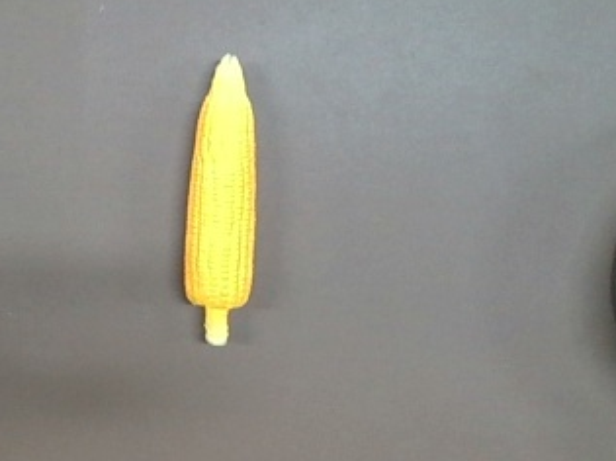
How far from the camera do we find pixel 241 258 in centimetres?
54.3

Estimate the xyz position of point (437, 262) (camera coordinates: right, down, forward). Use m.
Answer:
(0.096, 0.026, 0.598)

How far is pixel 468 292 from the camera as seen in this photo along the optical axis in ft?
1.979

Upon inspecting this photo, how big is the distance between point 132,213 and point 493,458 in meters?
0.348

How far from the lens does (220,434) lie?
0.594 metres

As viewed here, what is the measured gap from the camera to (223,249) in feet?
1.763

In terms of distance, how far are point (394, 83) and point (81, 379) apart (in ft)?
1.077

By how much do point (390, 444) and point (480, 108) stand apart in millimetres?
267

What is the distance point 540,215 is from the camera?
1.975 feet

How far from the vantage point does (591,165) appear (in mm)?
601

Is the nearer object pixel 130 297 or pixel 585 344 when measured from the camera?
pixel 130 297

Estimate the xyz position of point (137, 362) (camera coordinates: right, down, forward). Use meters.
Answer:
(-0.134, 0.104, 0.581)

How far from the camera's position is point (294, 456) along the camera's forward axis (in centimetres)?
60.3

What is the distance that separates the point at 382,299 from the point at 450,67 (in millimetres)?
177

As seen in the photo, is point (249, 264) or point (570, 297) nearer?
point (249, 264)

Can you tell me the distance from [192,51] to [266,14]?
0.059 m

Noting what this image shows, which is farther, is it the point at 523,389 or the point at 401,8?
the point at 523,389

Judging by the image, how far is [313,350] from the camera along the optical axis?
595 millimetres

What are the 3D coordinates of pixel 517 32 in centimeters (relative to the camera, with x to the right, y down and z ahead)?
(14.6, -13.9, 58.4)

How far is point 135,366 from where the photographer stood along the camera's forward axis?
58.1 cm

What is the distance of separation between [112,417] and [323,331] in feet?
0.598
